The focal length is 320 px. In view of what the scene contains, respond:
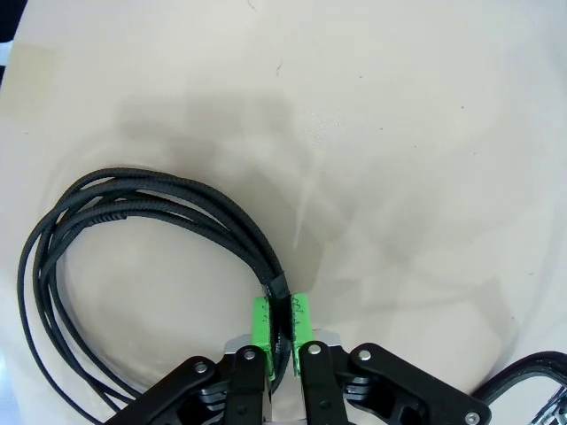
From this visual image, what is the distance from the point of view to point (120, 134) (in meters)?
0.137

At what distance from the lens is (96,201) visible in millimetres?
144

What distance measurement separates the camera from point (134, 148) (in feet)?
0.460

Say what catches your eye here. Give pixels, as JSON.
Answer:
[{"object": "cable", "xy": [142, 203]}]

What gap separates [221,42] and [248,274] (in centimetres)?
11.6

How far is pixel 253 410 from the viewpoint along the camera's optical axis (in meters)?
0.074

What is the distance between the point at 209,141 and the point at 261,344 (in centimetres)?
9.1

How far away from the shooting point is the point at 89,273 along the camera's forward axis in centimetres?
15.9

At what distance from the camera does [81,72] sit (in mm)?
125

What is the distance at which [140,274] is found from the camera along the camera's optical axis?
16.1cm

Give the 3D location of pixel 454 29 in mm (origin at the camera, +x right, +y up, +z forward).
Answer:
(90, 98, 131)

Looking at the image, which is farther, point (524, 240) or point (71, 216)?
point (524, 240)

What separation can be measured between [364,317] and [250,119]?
127 millimetres

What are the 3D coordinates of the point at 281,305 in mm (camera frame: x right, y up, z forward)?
(-1, -43, 151)

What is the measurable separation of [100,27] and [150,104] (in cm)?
5.1

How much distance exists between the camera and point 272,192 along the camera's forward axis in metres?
0.152

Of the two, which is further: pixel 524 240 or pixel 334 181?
pixel 524 240

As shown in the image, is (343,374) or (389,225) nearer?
(343,374)
